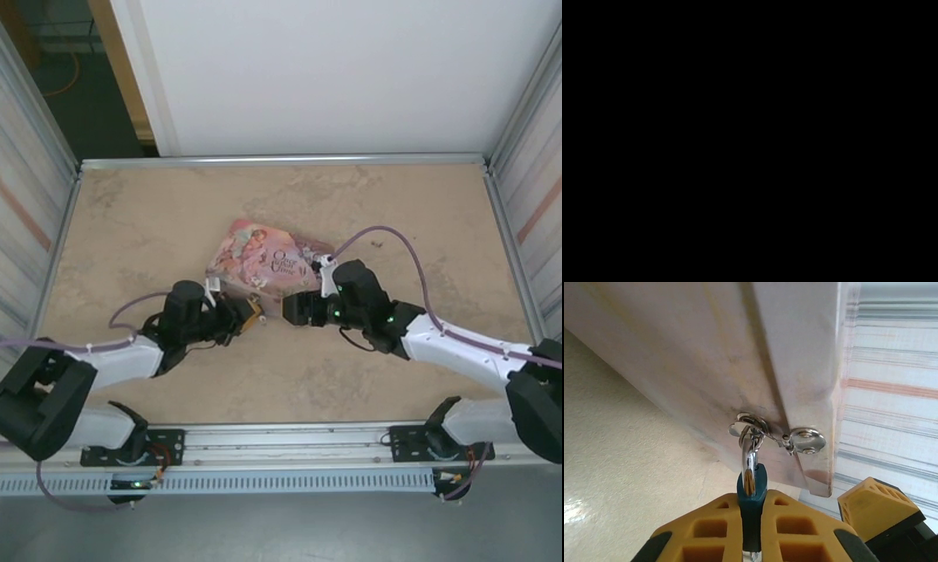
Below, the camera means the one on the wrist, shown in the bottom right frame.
Question: distance camera the surface at [783, 471]
Answer: 6.0 in.

Question: I wonder if the surface at [714, 475] is further away from the camera than the surface at [594, 338].
Answer: Yes.

Question: Depth reading at the surface at [936, 471]?
Answer: 23.7 in.

Question: Distance from the surface at [626, 495] to the small bluish-grey padlock at pixel [751, 486]?
Answer: 3.6 in.

Question: How far is the surface at [594, 338] from the surface at [712, 420]?
Answer: 2.2 in.

Question: Which of these is closer to the viewer: the small bluish-grey padlock at pixel [751, 486] or the surface at [622, 538]?
Answer: The small bluish-grey padlock at pixel [751, 486].

Question: camera to the surface at [626, 495] distance pls
Answer: 5.1 in.

